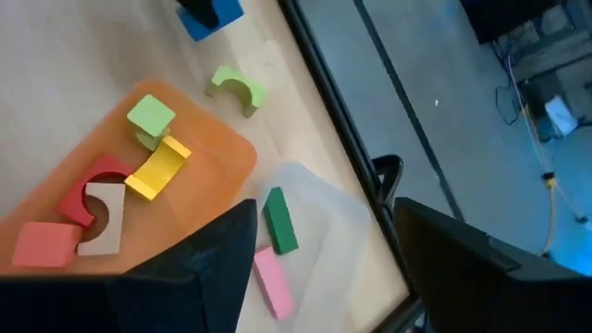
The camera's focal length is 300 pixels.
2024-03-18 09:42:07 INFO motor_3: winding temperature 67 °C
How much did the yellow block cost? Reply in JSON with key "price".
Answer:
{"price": "can't tell from the photo"}
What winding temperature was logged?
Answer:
The logged winding temperature was 67 °C.
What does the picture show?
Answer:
Colorful toy blocks lie in an orange tray, in a clear container and on a pale tabletop, with a grey floor and some cables beyond the table's edge.
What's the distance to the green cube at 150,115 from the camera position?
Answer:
26.5 cm
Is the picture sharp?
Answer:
No, slightly blurry
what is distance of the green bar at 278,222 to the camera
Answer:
35.2 cm
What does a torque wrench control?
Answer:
How tightly a fastener is turned
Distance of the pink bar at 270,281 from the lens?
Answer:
33.2 cm
